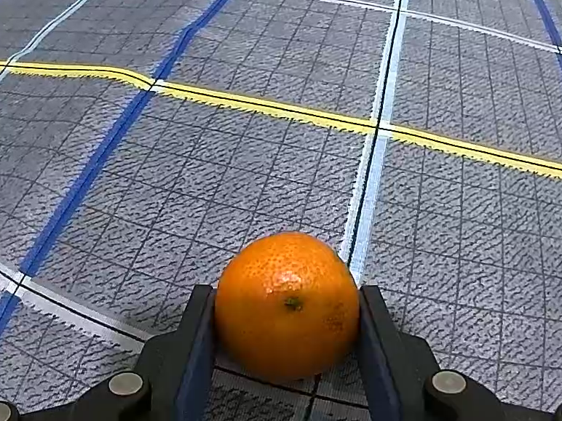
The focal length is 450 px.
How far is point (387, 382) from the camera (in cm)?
7.9
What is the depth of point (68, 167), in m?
0.168
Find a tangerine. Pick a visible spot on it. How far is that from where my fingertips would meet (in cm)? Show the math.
Where the fingertips would meet: pixel (287, 307), depth: about 12.9 cm
Tangerine: pixel (285, 298), depth: about 10.2 cm
Ahead = object depth - fingertip depth = 10.2 - 12.9 = -2.7 cm
Right of the fingertips: about -0.1 cm
Down from the fingertips: about -1.0 cm
Total distance = sqrt(ahead^2 + right^2 + down^2) = sqrt((-2.7)^2 + (-0.1)^2 + (-1.0)^2) = 2.9 cm
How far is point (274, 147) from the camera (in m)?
0.174
